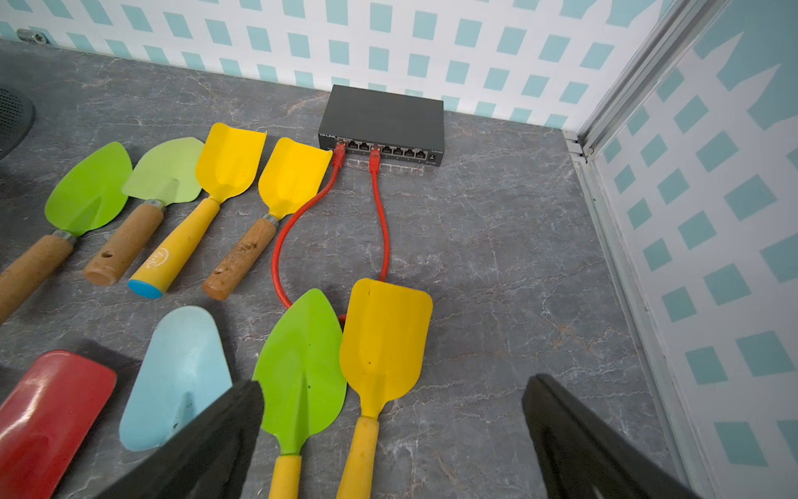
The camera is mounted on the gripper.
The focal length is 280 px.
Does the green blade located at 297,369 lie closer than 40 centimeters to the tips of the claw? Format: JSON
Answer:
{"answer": true}
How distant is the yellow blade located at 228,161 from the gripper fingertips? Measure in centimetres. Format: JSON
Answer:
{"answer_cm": 33.5}
